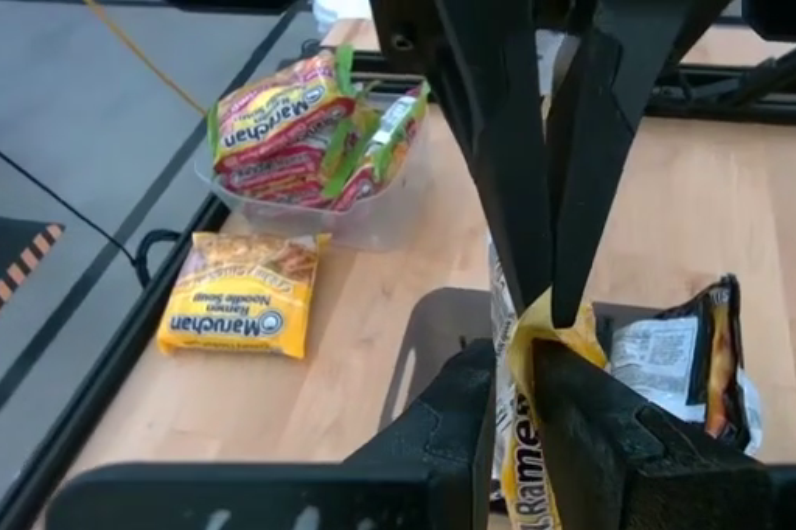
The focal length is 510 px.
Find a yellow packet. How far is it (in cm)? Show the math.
Location: (243, 299)
Edge pixels: (173, 291), (312, 297)
Apparent size = √((312 − 173)² + (297 − 291)²) = 139 px
Real size ≈ 12.4 cm
Distance = focal length × real size ÷ apparent size = 510 × 12.4 ÷ 139 = 45.5 cm
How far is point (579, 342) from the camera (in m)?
0.10
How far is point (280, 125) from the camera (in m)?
0.41
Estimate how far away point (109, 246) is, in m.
1.69
